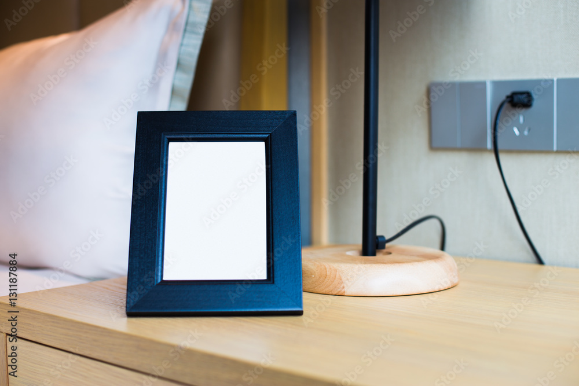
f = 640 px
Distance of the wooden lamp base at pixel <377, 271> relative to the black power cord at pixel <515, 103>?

31.1cm.

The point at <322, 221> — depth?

100.0cm.

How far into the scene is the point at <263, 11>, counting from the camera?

95.9cm.

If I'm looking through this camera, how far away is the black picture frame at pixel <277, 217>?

64.8cm.

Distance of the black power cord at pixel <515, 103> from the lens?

82.1cm.

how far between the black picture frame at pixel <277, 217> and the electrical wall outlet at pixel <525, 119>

37.6cm.

